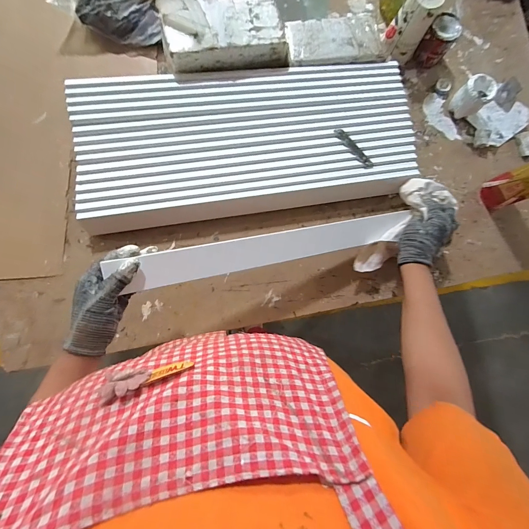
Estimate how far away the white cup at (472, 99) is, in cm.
63.4
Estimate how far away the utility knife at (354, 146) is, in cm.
58.3
